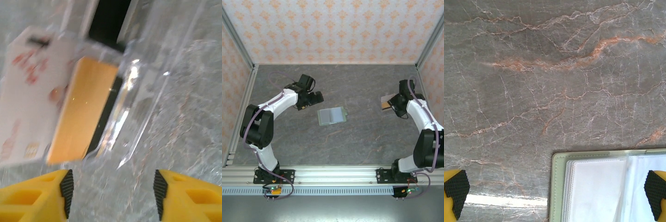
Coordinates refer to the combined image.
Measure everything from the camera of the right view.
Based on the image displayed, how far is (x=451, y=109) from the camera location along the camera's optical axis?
13.8cm

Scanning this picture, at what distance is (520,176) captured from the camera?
0.526 ft

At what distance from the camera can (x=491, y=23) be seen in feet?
0.45

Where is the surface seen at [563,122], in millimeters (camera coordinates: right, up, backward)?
(8, -11, -165)

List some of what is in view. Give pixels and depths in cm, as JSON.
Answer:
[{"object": "holder", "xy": [618, 185], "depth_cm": 17.7}]

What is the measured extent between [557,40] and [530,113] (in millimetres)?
66

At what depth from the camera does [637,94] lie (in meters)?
0.18

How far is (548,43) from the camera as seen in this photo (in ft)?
0.50

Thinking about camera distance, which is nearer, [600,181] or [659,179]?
[659,179]

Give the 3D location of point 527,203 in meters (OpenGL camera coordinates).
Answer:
(-0.026, -0.085, -0.166)

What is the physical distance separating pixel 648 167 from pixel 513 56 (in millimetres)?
171

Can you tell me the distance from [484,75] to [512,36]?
0.04 m

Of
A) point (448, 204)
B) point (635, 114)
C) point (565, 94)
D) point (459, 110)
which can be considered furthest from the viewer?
point (635, 114)

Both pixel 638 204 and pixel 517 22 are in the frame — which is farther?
pixel 638 204

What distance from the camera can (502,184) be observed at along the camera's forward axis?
157 millimetres

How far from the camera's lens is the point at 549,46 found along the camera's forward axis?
0.15 metres

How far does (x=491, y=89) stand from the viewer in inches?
5.66

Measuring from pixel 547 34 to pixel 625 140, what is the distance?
12.8 centimetres
